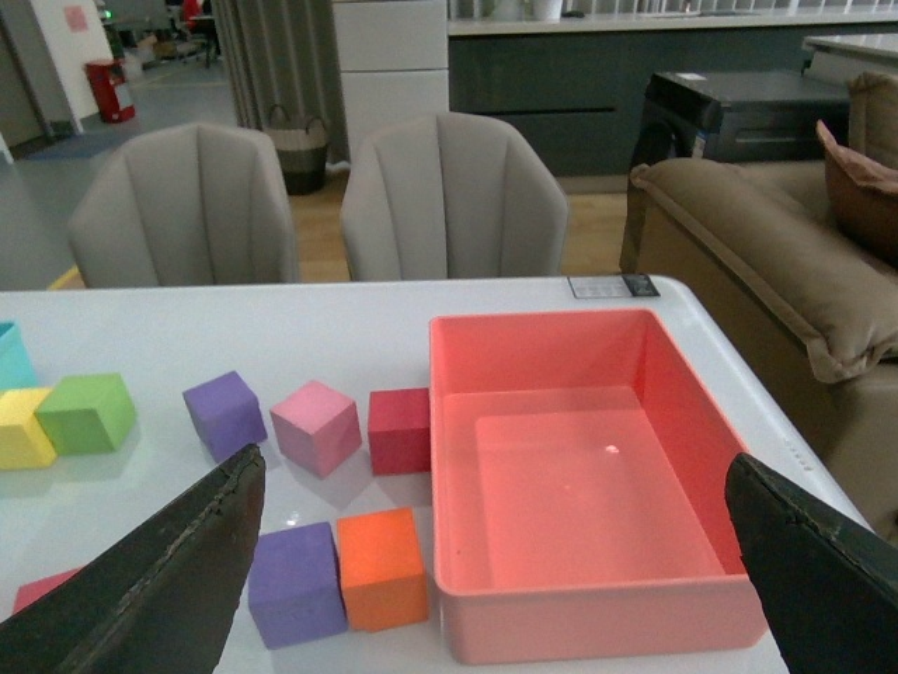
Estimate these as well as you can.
[request] Work out how far the gripper fingertips are from the blue block at x=298, y=607. I need it in centimeters. A rough figure will do. Number only.
[reply] 35
